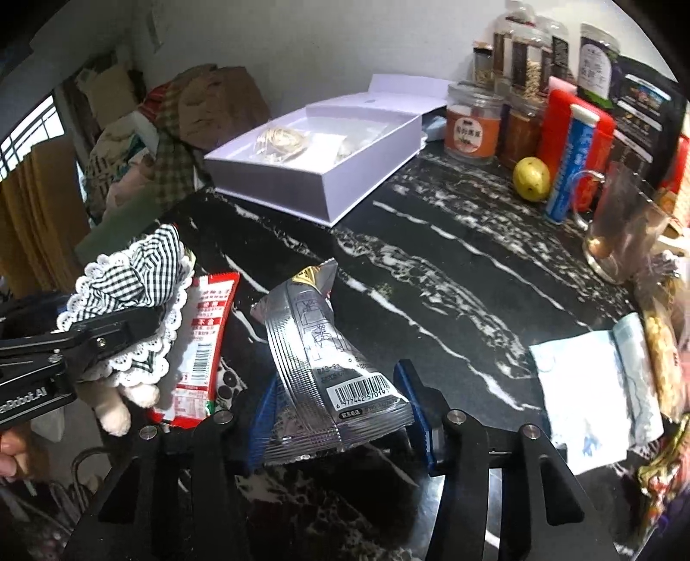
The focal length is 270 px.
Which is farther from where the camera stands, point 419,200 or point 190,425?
point 419,200

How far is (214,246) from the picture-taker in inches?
10.34

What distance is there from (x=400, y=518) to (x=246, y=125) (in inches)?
40.86

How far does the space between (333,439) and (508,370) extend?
0.444 ft

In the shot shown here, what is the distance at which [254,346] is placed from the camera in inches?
7.24

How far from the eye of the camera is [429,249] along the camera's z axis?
0.224m

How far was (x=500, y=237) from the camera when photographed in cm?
22.5

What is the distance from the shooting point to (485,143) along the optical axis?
28.9 cm

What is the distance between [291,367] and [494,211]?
0.274 m

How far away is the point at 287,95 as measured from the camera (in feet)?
2.398

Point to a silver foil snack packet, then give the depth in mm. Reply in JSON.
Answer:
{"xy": [327, 366], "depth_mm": 95}

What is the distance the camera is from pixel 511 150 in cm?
29.0

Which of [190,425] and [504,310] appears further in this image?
[504,310]

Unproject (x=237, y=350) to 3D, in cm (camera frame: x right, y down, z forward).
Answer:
(-7.7, 4.1, 18.3)

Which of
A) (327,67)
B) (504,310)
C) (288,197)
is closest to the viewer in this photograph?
(504,310)

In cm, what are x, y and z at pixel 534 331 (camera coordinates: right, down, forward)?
(14.8, 2.8, 16.3)

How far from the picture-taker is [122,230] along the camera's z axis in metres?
0.775

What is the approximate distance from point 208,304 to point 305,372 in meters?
0.147
